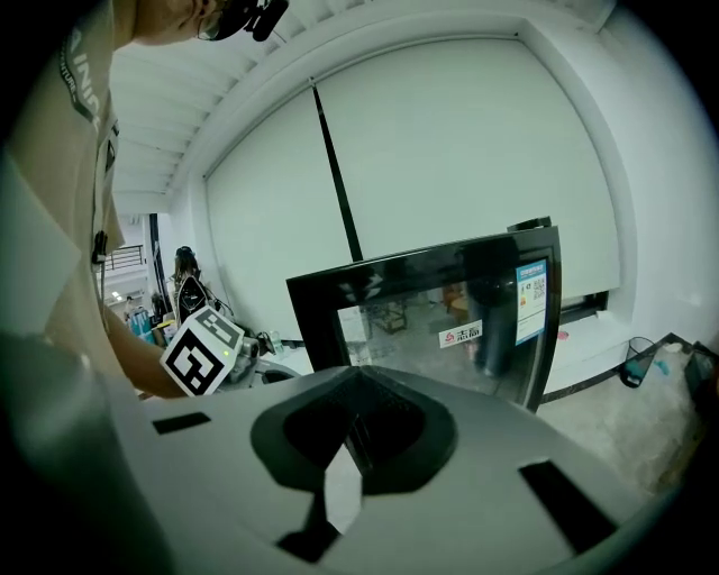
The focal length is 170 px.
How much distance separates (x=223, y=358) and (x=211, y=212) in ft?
7.244

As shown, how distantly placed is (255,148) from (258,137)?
109 mm

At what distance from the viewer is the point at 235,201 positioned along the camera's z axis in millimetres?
1288

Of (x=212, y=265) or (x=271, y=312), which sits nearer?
(x=271, y=312)

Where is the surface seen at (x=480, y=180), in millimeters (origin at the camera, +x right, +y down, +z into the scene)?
(630, -533, 682)

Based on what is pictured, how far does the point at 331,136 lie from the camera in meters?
0.907

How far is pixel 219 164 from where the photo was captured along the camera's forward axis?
1301 mm

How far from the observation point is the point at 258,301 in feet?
4.621

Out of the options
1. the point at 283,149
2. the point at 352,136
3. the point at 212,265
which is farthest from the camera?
the point at 212,265

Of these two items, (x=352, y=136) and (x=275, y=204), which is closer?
(x=352, y=136)

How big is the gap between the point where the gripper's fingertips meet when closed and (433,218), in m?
0.919

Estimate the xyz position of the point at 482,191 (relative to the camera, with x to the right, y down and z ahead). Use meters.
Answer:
(0.639, -0.473, 0.693)

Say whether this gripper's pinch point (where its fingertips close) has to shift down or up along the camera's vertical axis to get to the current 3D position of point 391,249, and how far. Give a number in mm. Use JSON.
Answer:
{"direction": "up", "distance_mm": 245}

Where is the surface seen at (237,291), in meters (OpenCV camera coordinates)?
(-1.236, 0.087, 1.507)

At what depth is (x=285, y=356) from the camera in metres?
1.309

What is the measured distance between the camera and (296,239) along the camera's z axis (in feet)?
3.700

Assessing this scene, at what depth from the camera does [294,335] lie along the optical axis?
133.0 centimetres

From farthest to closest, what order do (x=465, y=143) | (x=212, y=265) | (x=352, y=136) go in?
(x=212, y=265) > (x=352, y=136) > (x=465, y=143)

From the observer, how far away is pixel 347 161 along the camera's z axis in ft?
3.016

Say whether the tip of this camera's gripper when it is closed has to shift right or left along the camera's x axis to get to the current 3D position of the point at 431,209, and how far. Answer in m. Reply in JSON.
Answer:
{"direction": "right", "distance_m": 0.399}

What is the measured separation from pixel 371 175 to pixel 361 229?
0.330 metres

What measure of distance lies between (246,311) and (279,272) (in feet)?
2.284

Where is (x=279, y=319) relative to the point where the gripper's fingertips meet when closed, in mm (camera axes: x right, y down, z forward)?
(-678, 263, 1250)

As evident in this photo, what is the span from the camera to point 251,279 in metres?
1.389

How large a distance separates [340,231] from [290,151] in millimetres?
762

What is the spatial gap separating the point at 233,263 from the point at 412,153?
5.811 feet

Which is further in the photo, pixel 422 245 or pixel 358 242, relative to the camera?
pixel 358 242
